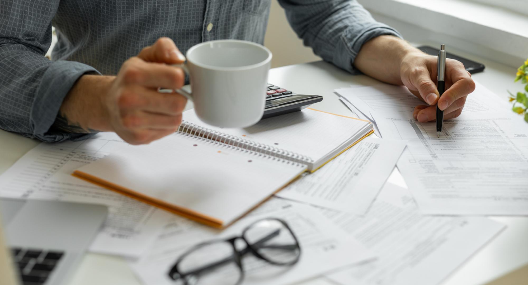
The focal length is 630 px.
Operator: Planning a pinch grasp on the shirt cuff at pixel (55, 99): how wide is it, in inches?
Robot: 3.9
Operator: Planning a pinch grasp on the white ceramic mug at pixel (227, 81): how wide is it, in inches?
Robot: 3.7
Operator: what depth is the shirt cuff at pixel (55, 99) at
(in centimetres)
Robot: 74.8
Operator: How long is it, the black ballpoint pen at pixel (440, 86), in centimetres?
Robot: 13.1
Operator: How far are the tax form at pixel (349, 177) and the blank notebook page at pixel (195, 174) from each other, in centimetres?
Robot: 17.9
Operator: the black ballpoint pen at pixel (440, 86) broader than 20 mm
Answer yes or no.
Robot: No.
